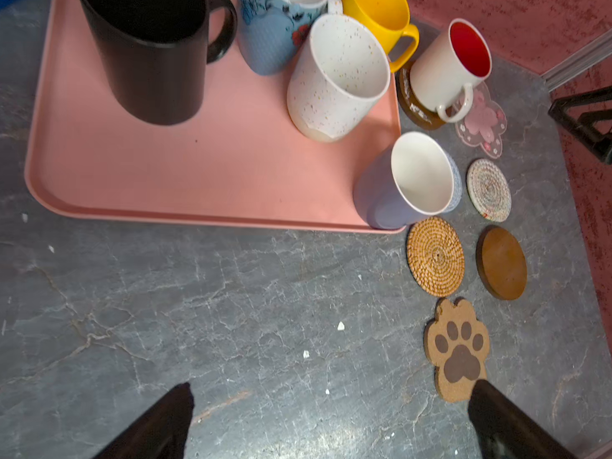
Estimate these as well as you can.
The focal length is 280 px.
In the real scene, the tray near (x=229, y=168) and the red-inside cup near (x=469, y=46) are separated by 38.0 cm, point to point.
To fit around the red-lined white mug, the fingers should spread 8.1 cm.
